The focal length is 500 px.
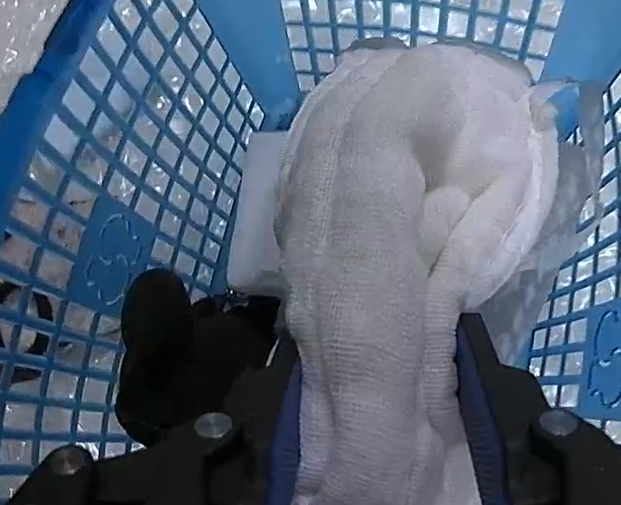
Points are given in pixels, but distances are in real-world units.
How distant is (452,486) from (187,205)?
129mm

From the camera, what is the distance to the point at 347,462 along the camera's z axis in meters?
0.097

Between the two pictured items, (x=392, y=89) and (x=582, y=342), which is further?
(x=582, y=342)

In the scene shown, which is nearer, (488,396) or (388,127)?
(488,396)

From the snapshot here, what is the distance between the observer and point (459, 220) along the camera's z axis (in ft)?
0.365

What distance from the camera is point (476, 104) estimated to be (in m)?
0.113

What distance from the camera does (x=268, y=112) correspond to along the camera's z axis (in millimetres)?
219

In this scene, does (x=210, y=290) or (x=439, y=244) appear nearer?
(x=439, y=244)

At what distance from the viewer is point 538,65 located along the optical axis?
173 mm

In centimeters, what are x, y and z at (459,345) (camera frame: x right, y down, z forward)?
(3.2, 2.1, 10.5)

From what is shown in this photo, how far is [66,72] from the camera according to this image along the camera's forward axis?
0.377 feet

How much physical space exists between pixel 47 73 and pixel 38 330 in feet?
0.219

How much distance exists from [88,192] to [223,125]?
0.073 metres

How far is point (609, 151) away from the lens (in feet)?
0.458

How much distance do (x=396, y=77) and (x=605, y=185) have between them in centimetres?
8.5

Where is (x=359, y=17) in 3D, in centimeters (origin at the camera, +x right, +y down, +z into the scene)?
(1.7, -8.9, 17.5)

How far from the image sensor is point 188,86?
167 millimetres
